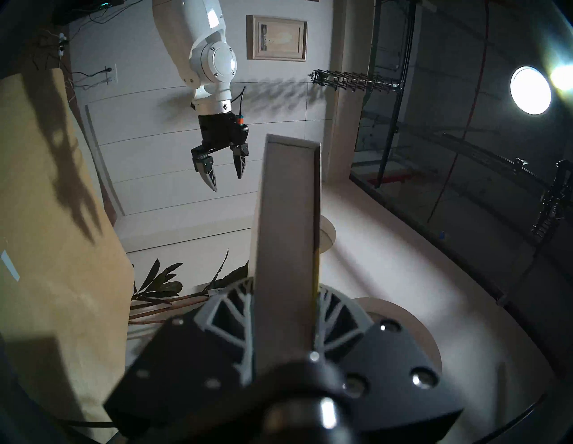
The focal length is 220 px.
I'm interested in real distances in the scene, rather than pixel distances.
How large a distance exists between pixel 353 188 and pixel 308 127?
101.2cm

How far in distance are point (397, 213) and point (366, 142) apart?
2738mm

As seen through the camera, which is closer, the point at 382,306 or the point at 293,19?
the point at 382,306

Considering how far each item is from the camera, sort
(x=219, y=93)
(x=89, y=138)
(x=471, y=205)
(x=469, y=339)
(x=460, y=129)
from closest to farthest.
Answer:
1. (x=219, y=93)
2. (x=469, y=339)
3. (x=89, y=138)
4. (x=460, y=129)
5. (x=471, y=205)

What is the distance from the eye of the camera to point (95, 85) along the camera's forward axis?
4.890 ft

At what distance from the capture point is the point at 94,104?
1573mm

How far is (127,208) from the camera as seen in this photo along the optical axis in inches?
87.70

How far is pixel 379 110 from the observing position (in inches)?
142.58

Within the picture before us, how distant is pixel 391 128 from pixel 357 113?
59.1 cm

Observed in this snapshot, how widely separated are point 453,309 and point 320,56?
2.609m

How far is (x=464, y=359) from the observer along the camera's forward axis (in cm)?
112.3

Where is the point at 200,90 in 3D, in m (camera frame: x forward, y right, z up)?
(0.401, -0.164, 0.260)

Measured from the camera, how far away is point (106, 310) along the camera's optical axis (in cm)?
42.1

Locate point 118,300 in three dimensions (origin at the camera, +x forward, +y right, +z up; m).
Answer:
(0.489, -0.411, -0.195)

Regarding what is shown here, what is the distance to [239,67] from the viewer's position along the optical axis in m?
1.888

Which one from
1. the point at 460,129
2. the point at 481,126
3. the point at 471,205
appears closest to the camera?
the point at 481,126

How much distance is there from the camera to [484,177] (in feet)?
6.962

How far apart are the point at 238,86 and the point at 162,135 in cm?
87.0

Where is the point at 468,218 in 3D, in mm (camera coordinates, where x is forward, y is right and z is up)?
(2406, 2284, 48)

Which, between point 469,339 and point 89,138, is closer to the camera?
point 469,339

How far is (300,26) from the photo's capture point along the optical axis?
71.59 inches

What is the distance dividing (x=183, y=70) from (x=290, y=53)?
6.921ft
